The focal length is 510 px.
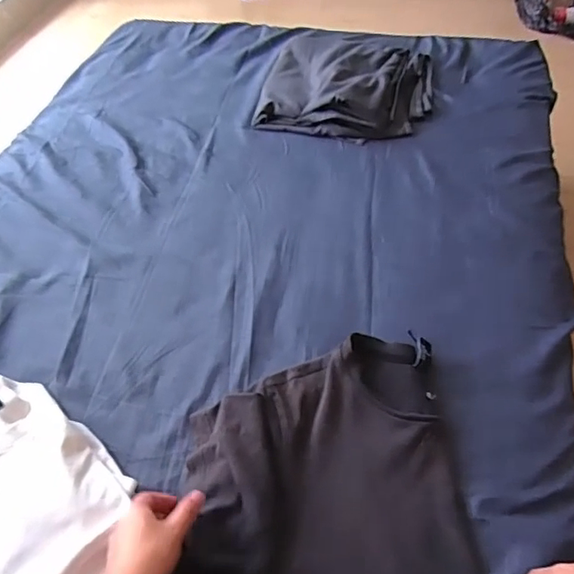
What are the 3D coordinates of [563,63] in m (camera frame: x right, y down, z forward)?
(0.815, -0.662, 1.503)

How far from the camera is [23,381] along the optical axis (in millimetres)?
656

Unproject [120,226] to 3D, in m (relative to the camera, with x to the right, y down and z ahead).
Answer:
(-0.266, -0.096, 0.813)

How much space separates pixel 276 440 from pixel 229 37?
3.077ft

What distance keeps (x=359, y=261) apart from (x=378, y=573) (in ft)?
1.292

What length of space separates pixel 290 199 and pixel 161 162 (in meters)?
0.256

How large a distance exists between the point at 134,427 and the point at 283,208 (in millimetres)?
391

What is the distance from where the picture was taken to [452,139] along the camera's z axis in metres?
0.860

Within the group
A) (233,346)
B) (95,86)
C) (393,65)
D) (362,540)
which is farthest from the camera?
(95,86)

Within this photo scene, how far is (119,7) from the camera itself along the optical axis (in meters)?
2.054

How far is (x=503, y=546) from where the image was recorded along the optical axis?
1.627ft

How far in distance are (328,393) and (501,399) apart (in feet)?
0.654

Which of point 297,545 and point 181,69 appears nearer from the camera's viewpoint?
point 297,545

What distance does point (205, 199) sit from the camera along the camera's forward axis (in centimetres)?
83.5

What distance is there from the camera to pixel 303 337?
0.662 m

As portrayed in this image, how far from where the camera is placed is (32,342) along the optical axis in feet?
2.252

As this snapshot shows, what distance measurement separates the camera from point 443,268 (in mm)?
702

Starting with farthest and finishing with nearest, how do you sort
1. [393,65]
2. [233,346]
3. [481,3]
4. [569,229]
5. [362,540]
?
[481,3]
[569,229]
[393,65]
[233,346]
[362,540]

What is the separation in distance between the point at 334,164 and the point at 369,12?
1319mm

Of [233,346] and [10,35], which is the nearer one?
[233,346]

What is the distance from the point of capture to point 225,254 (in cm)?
76.2

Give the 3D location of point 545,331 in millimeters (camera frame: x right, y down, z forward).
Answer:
(328, 57, 644)
